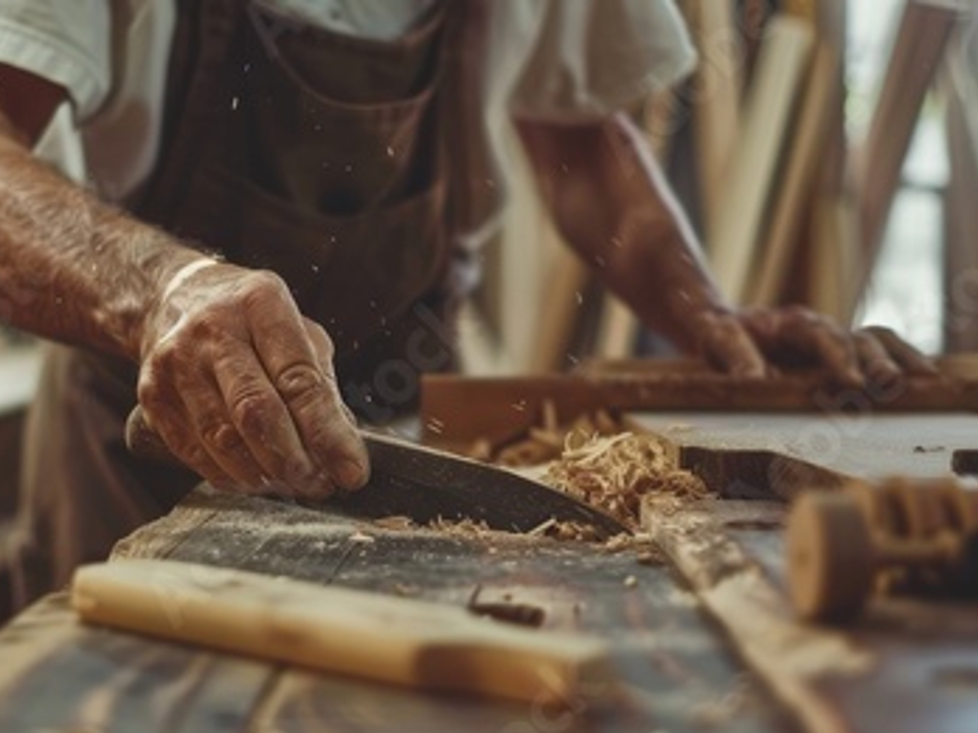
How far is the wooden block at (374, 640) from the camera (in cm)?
105.9
